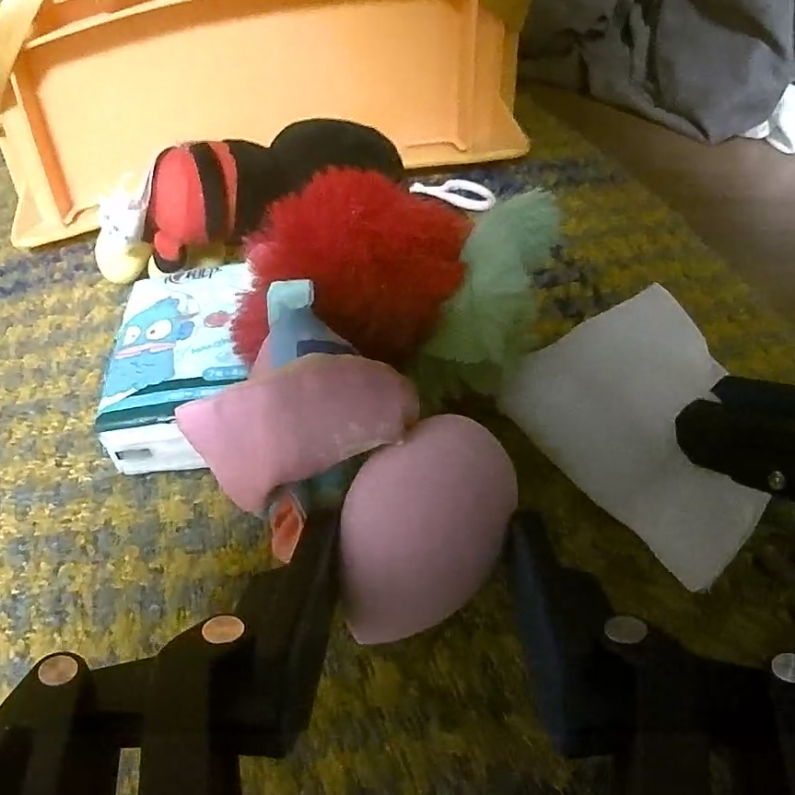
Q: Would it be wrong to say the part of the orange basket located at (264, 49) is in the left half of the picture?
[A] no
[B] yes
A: A
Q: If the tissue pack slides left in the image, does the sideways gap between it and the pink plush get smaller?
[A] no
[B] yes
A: A
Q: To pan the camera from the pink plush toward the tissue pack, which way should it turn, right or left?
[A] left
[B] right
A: A
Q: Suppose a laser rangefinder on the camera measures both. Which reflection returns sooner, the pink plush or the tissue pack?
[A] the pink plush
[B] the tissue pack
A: A
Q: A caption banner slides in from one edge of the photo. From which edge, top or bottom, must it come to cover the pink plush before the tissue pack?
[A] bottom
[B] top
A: A
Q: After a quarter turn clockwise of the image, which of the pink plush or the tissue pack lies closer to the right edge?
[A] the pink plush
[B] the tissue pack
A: B
